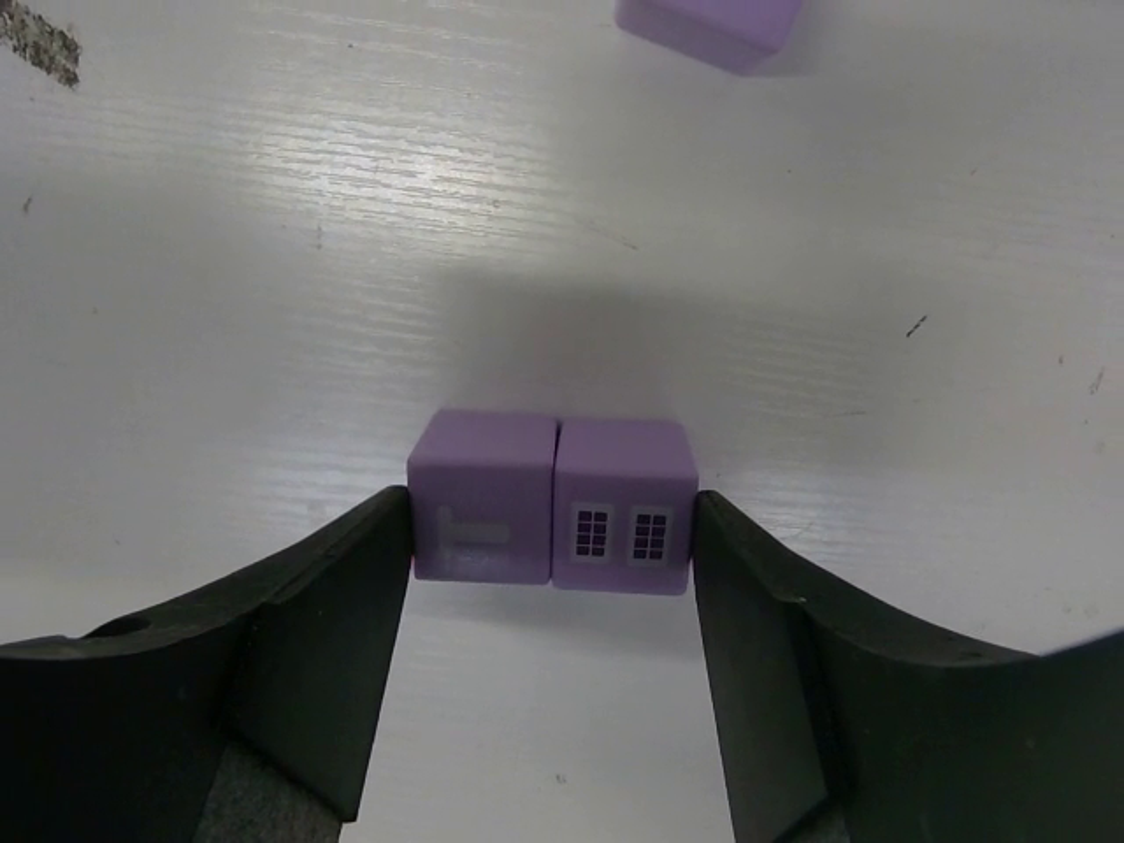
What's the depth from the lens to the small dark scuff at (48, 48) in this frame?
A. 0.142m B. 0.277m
A. 0.142m
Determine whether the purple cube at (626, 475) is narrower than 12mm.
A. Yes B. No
B. No
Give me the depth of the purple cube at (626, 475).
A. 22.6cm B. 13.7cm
B. 13.7cm
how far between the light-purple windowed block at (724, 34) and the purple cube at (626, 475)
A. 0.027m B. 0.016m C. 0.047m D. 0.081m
D. 0.081m
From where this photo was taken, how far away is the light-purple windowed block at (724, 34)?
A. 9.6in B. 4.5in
B. 4.5in
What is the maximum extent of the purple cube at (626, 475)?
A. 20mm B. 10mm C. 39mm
C. 39mm
